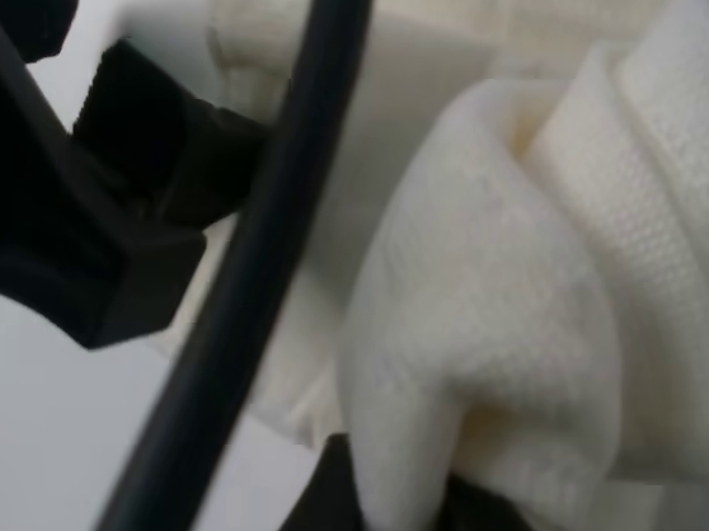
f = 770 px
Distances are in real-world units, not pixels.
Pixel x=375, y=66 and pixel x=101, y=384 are 14.4 cm apart.
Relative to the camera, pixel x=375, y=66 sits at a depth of 18.6 cm.
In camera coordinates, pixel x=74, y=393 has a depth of 26.7 cm.
